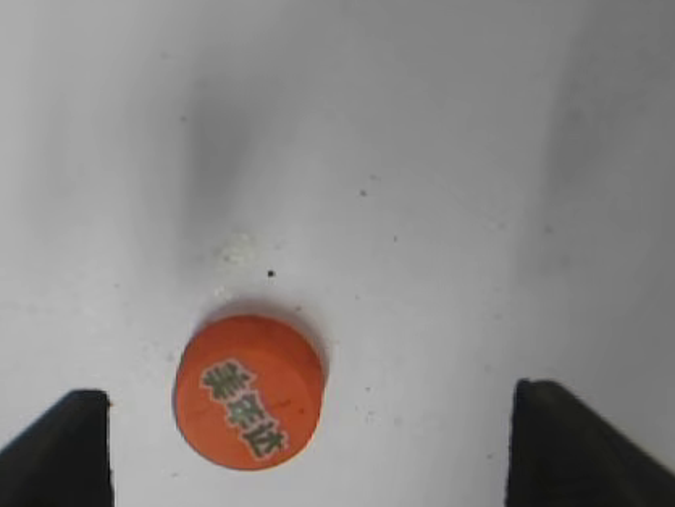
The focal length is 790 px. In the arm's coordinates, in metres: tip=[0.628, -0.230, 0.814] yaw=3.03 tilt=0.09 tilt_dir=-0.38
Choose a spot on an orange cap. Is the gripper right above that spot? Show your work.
Orange cap: at (249, 378)
Going straight down, the gripper lands at: (321, 365)
Error right in the picture: about -0.013 m
Error up in the picture: about 0.000 m
Picture right, in the arm's axes = (cos(yaw), sin(yaw)) = (cos(3.03), sin(3.03)) = (-0.994, 0.111)
Picture up, in the arm's axes = (-sin(yaw), cos(yaw)) = (-0.111, -0.994)
Move = error right * picture right + error up * picture up = -0.013 * (-0.994, 0.111) + 0.000 * (-0.111, -0.994) = (0.013, -0.001) m
New position = tip + move = (0.628, -0.230) + (0.013, -0.001) = (0.641, -0.231) m
Length of the move = sqrt(0.013^2 + (-0.001)^2) = 0.013 m
Lined up (within 0.02 m)? 0.013 < 0.02, so yes
